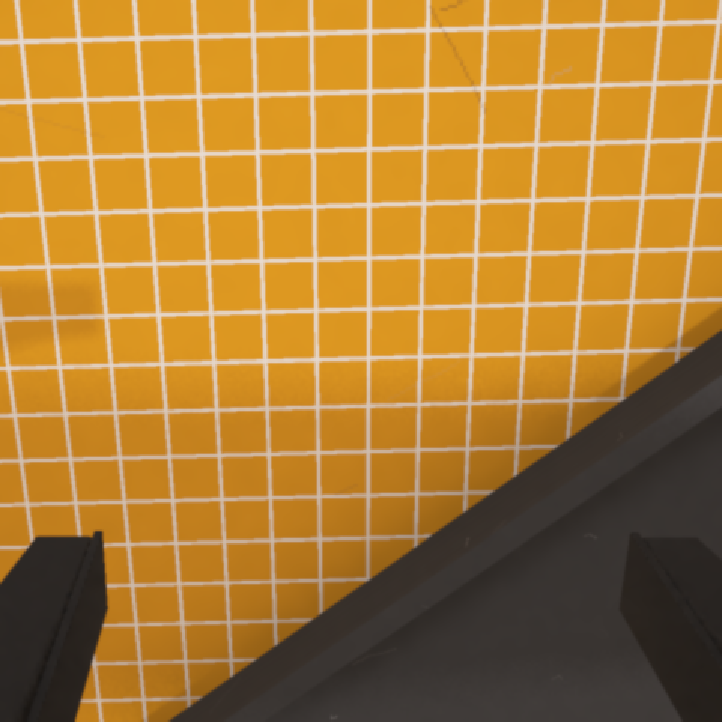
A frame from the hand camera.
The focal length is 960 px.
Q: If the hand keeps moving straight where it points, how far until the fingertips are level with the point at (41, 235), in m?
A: The approach-axis offset between the TCP and the point at (41, 235) is 0.123 m.
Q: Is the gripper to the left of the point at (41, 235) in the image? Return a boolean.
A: false
